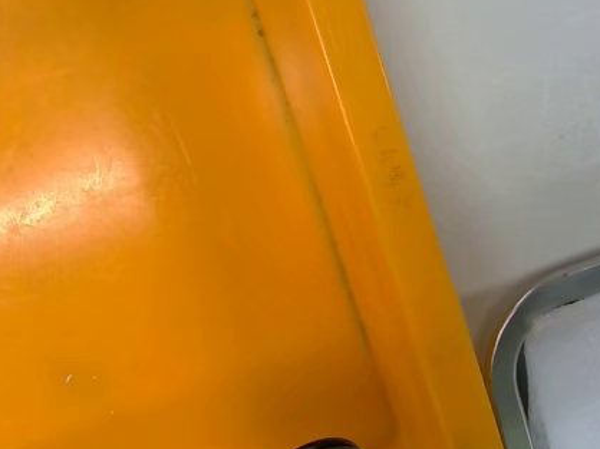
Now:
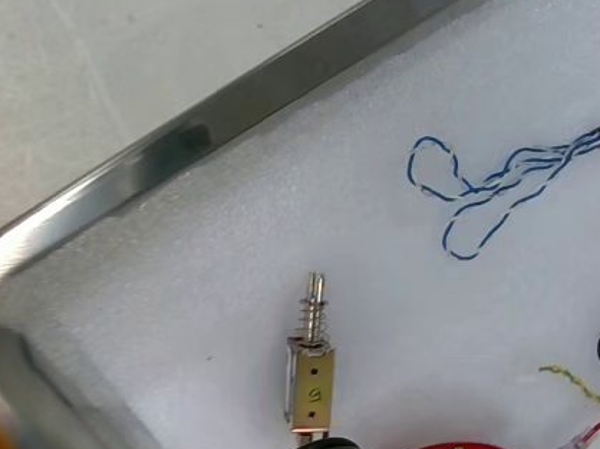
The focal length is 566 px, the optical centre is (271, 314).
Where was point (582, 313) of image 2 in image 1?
out of view
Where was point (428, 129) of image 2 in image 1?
out of view
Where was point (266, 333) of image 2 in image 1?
out of view
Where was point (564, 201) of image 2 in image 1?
out of view
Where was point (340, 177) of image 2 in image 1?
out of view
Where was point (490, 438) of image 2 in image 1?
out of view
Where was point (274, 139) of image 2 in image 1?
out of view
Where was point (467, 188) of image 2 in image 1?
out of view
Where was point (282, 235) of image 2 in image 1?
out of view
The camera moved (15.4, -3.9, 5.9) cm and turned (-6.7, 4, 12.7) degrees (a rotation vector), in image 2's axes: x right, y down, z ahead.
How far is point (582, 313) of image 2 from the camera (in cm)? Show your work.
Same point in image 1: out of view, so can't triangulate
Estimated depth ≈ 21.7 cm
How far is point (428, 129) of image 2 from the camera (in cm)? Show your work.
Same point in image 1: out of view, so can't triangulate
Estimated depth ≈ 18.8 cm
